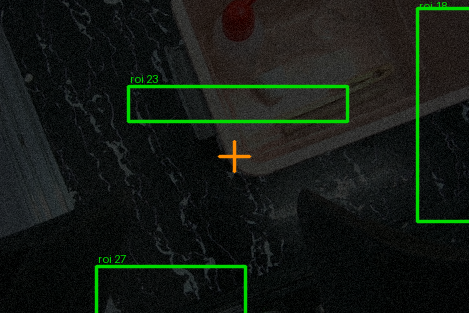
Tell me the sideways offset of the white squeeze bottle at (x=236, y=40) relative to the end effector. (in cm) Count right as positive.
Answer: +2.3
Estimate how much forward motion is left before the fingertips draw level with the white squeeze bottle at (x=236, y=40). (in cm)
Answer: 20.7
